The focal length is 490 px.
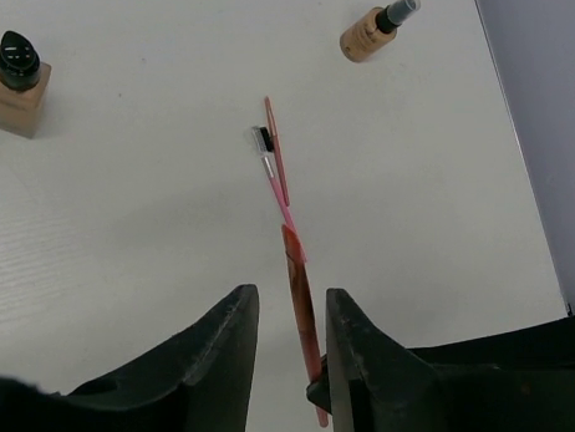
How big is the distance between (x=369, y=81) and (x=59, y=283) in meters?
0.37

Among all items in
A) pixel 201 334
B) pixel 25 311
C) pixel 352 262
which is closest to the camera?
pixel 201 334

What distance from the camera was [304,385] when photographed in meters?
0.43

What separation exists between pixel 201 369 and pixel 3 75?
0.903 feet

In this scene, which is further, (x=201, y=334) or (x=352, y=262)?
(x=352, y=262)

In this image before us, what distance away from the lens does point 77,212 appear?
0.37m

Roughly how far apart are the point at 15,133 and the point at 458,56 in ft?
1.69

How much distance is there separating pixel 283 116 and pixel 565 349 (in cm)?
37.1

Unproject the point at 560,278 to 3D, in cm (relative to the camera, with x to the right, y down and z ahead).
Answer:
(41.3, 9.4, 70.8)

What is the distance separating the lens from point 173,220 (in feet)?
1.33

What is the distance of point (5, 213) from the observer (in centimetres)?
34.7

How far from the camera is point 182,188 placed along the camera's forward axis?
16.26 inches

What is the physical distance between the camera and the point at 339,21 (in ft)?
1.75

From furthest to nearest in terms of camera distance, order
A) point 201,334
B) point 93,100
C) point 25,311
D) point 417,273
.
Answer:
1. point 417,273
2. point 93,100
3. point 25,311
4. point 201,334

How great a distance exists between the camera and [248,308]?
12.6cm

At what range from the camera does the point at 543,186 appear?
2.302ft

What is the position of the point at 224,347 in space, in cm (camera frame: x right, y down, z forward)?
(-1.2, 2.6, 9.5)

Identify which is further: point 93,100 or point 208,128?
point 208,128

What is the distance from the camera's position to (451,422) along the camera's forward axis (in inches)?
1.27

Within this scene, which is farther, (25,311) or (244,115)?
(244,115)

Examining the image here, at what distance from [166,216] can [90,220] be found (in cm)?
5.8

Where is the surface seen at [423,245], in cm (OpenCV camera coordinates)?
(15.3, 3.4, 53.7)

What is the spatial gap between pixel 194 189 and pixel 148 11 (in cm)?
15.7
